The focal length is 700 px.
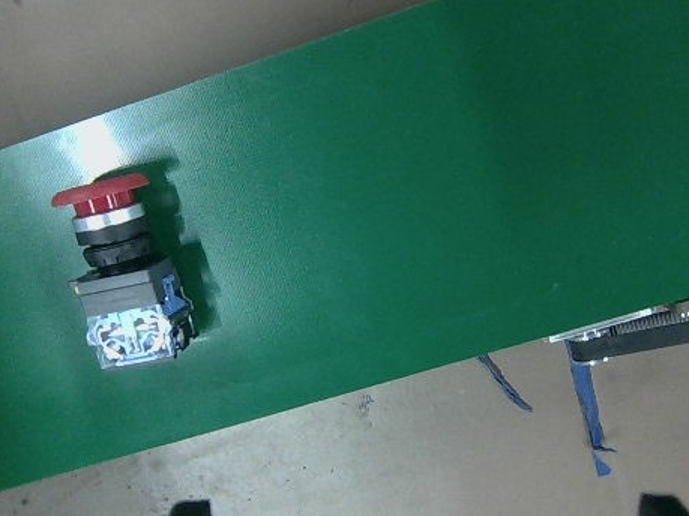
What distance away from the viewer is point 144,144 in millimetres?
305

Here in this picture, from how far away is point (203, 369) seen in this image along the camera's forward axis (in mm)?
317

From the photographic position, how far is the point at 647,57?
0.278 metres

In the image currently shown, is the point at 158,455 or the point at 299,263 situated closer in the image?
the point at 299,263

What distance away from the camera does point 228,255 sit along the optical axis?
310 mm

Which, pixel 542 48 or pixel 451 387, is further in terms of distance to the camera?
pixel 451 387

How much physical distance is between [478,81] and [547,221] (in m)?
0.065

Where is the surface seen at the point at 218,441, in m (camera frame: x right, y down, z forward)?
(-0.072, 0.105, 0.399)

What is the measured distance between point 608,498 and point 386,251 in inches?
7.94

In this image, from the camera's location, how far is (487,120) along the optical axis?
0.945 feet

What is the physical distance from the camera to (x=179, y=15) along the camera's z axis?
0.365 metres

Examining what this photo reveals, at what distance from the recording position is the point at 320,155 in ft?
0.977

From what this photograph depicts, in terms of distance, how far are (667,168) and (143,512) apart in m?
0.336

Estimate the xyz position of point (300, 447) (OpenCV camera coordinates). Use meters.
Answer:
(-0.024, 0.107, 0.394)

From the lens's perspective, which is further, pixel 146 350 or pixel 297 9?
pixel 297 9

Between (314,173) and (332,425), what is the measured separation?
0.159 meters

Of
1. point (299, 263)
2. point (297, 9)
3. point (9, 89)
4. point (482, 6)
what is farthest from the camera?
point (9, 89)

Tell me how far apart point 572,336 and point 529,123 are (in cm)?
9.5

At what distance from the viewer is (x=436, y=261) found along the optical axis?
29.8cm

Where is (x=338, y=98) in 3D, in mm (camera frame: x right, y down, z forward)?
(-2, -67, 293)

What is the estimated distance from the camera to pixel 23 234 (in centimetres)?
31.8

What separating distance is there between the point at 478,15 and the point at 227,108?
11.1 centimetres

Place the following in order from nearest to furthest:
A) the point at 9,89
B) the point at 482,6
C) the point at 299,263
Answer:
1. the point at 482,6
2. the point at 299,263
3. the point at 9,89
